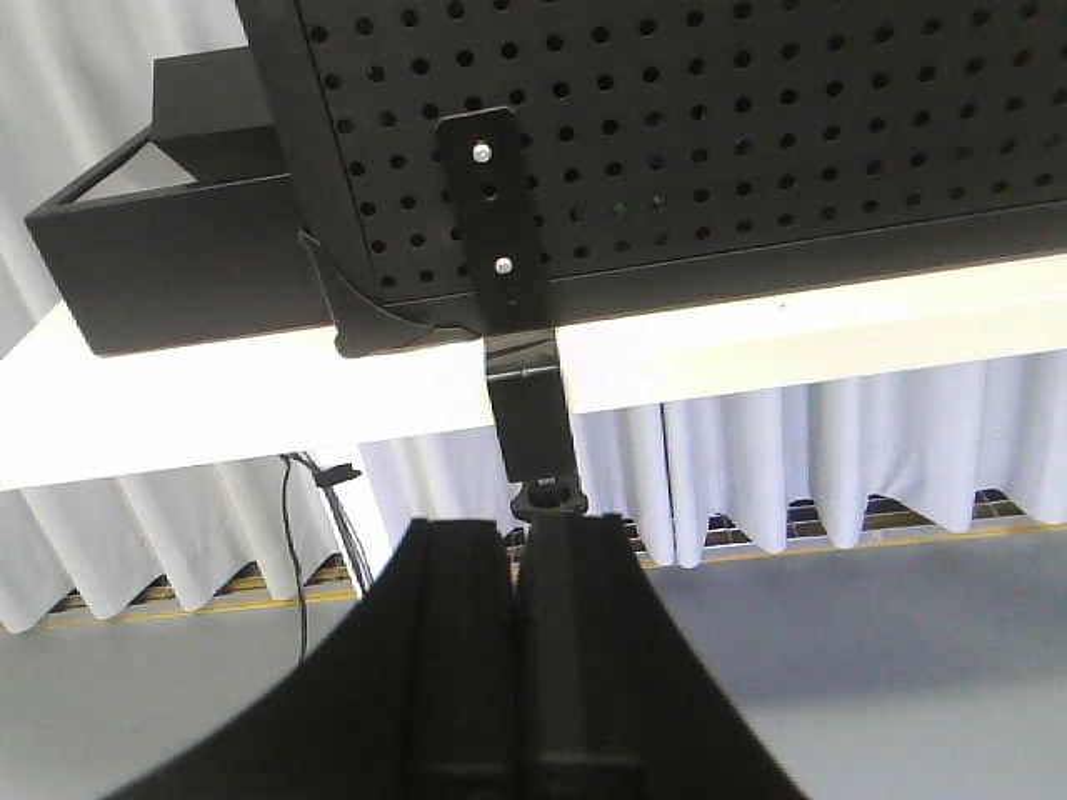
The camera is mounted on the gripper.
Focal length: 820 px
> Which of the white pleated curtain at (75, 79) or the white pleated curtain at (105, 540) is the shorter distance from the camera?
The white pleated curtain at (75, 79).
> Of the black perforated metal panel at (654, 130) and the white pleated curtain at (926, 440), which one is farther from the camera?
The white pleated curtain.
